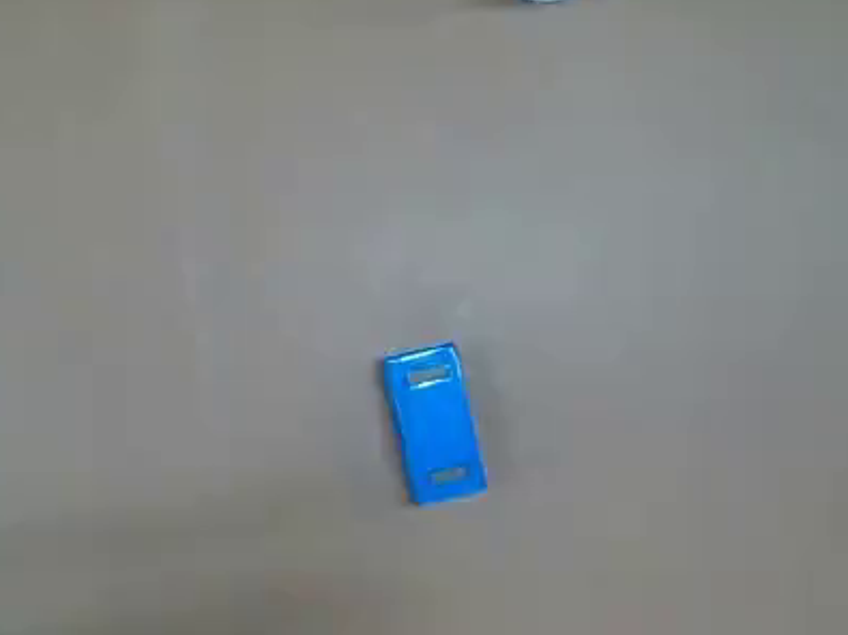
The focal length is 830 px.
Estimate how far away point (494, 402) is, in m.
0.619
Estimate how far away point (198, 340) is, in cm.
60.2
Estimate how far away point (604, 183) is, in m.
0.609
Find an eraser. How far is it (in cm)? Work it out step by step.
Position in the image: (436, 423)
Opposite edges: (416, 349), (452, 499)
Size in the image = sqrt((452 - 416)^2 + (499 - 349)^2) = 154 px
True size: about 11.0 cm
Distance from the camera = focal length * true size / size in the image = 830 * 11.0 / 154 = 59.3 cm
